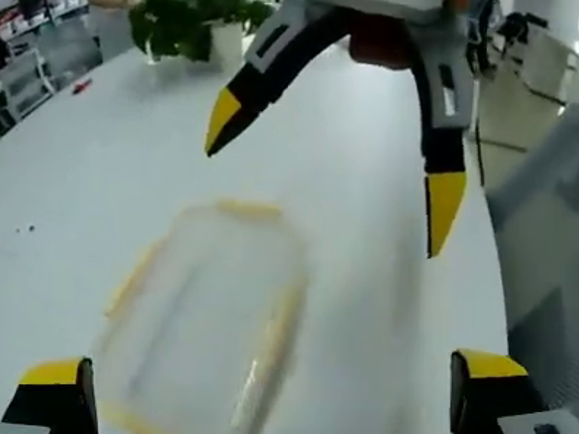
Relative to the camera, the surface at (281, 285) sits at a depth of 27 cm.
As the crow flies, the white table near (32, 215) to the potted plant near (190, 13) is 50 cm.
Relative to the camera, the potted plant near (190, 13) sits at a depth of 53 cm.
